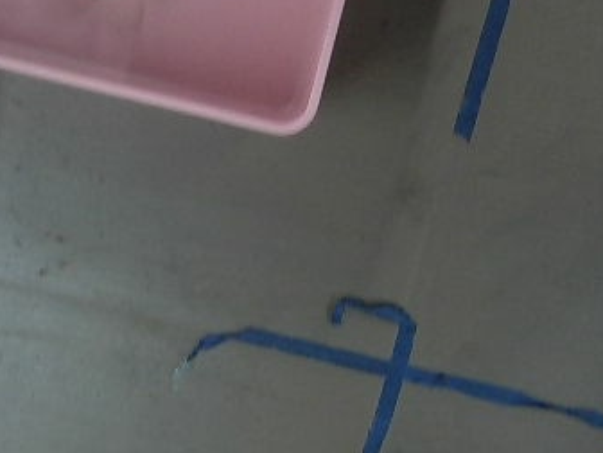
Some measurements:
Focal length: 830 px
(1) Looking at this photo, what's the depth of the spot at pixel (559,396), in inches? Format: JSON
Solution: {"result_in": 18.6}
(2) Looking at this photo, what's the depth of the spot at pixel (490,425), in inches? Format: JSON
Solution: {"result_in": 18.7}
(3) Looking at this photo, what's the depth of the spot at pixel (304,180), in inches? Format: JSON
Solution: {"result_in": 18.0}
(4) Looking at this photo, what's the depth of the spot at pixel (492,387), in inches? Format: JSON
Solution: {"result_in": 18.6}
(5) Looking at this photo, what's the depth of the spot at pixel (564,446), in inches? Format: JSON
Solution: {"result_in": 18.8}
